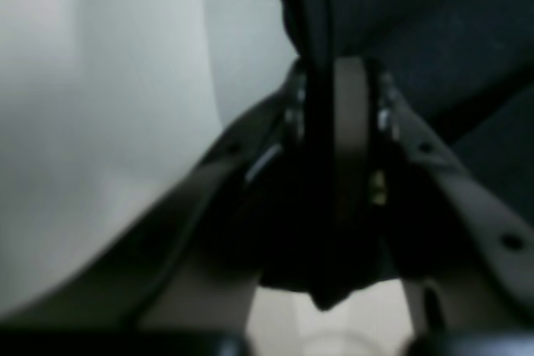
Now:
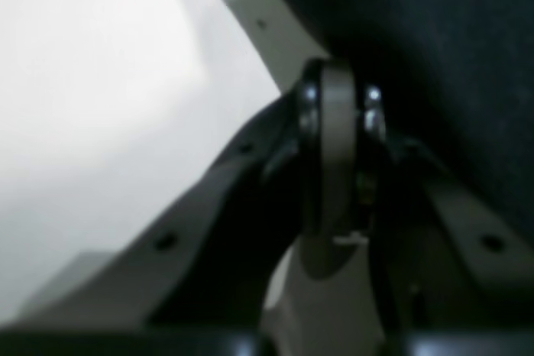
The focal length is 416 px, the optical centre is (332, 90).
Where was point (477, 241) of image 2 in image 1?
on the gripper
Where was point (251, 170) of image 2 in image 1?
on the gripper
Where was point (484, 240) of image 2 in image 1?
on the gripper
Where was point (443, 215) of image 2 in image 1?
on the gripper
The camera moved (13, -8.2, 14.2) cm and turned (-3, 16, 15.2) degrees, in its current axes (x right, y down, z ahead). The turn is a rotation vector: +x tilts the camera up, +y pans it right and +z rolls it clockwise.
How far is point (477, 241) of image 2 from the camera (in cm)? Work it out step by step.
In image 1: it moves with the camera, so can't triangulate
Depth ≈ 6.2 cm
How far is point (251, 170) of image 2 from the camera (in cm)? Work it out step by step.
In image 1: it moves with the camera, so can't triangulate
Depth ≈ 8.2 cm
